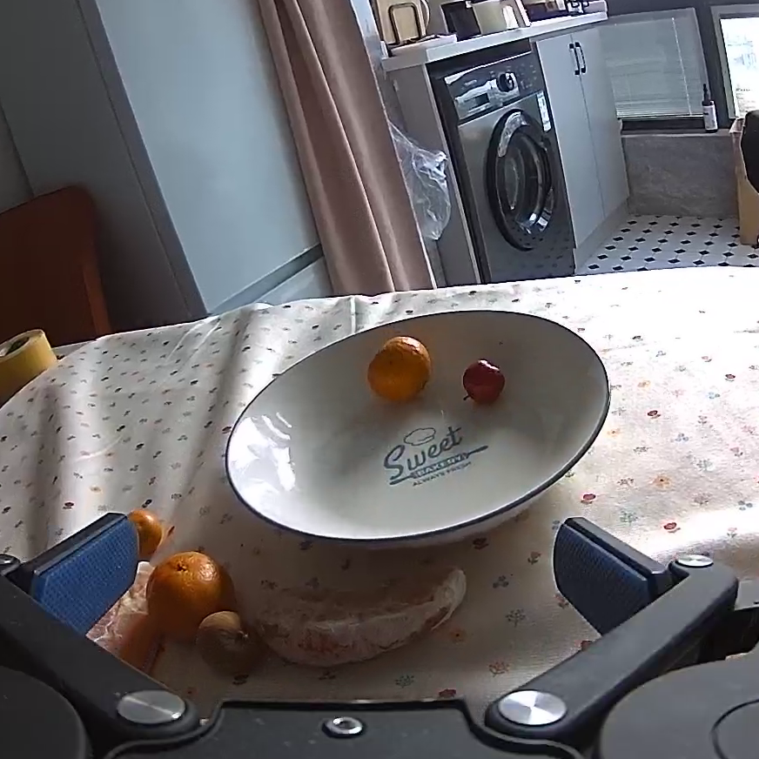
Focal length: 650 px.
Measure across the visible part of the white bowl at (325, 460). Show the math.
Actual span ~ 19.5 cm
Edge pixels: (230, 483), (607, 381)
Span in the image = sqrt((607 - 230)**2 + (483 - 381)**2) = 391 px
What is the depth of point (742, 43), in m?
2.01
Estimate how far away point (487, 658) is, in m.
0.23
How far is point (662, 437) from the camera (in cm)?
30.4
